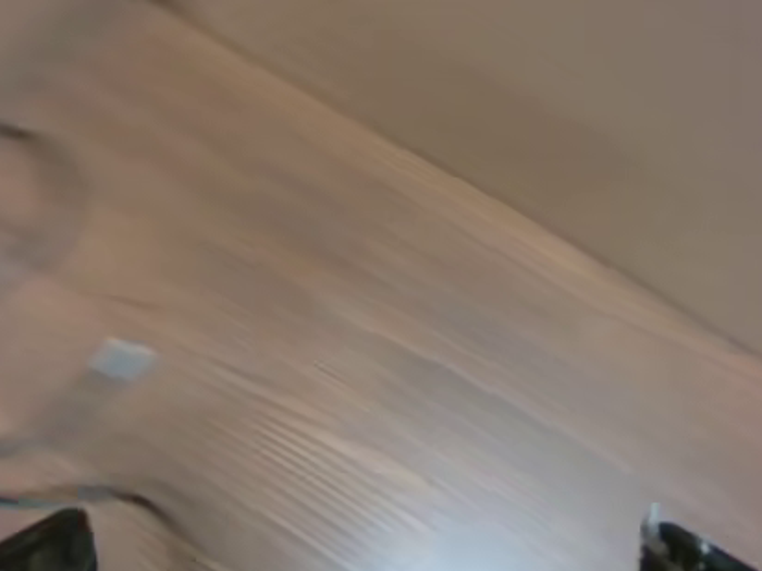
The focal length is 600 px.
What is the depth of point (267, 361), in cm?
46.1
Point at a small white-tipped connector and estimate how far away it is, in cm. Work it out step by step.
Pixel: (121, 361)
Edge pixels: (95, 353), (149, 367)
Size in the image = √((149 - 95)² + (367 - 353)²) = 56 px
Physical size ≈ 4.1 cm
Depth = focal length × physical size / size in the image = 600 × 4.1 / 56 = 43.9 cm
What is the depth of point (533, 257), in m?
0.532
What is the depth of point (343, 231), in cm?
51.4
